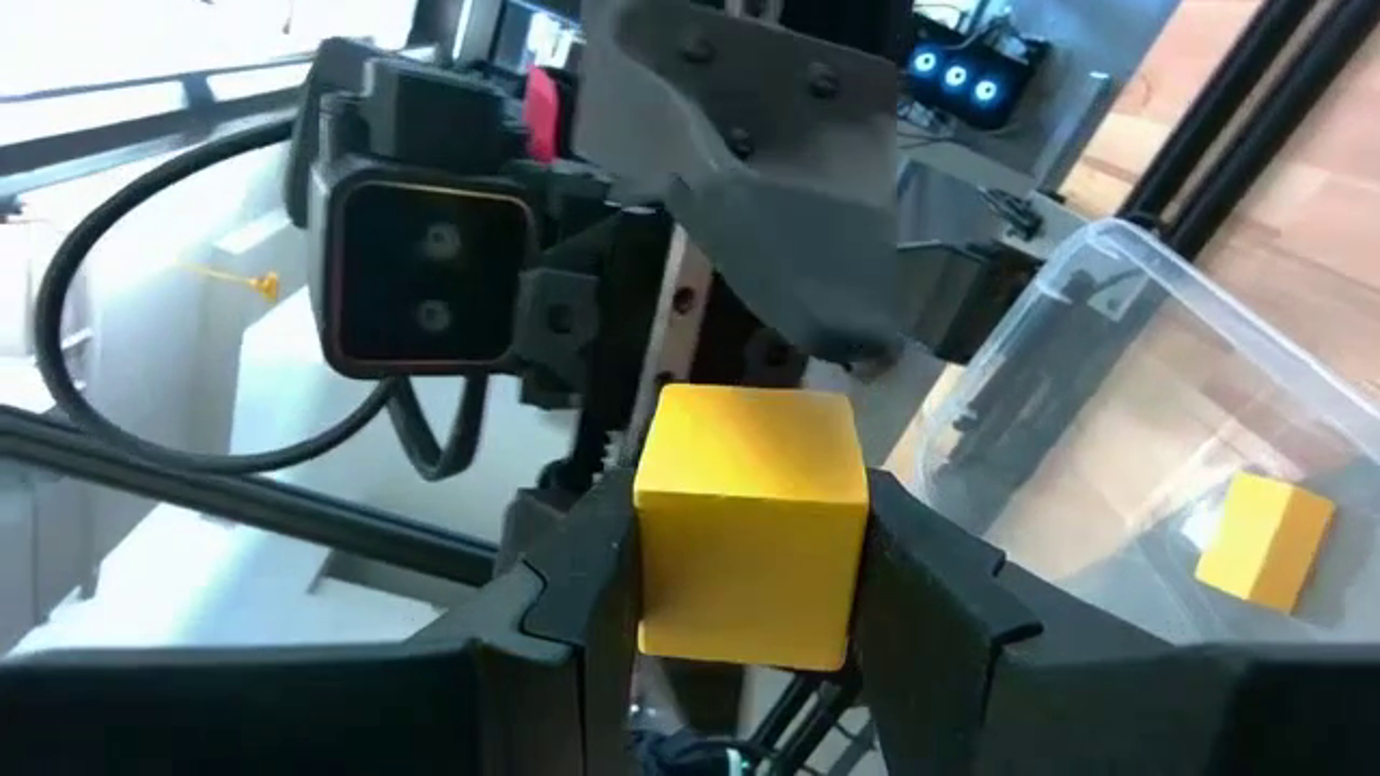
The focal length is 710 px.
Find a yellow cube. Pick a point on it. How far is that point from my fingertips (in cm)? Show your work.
Where the fingertips would meet: pixel (752, 503), depth ≈ 10.9 cm
Yellow cube: pixel (751, 546), depth ≈ 9.4 cm
Ahead = object depth - fingertip depth = 9.4 - 10.9 = -1.5 cm
Right of the fingertips ≈ -0.1 cm
Down from the fingertips ≈ 0.3 cm
Distance = sqrt(ahead^2 + right^2 + down^2) = sqrt((-1.5)^2 + (-0.1)^2 + 0.3^2) = 1.5 cm
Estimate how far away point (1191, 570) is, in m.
0.410
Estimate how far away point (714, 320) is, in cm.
16.1
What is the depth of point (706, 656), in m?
0.103
